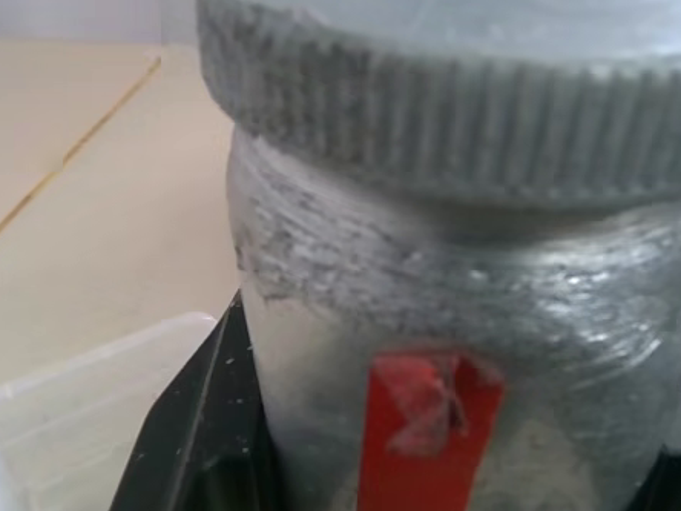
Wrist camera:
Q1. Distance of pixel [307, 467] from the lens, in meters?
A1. 0.061 m

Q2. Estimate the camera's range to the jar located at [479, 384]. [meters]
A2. 0.056 m

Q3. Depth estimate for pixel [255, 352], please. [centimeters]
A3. 6.3 cm

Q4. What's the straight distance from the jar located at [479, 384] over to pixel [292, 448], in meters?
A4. 0.020 m

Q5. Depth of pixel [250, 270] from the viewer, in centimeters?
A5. 6.0 cm

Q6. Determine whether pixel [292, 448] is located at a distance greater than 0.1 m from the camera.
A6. no

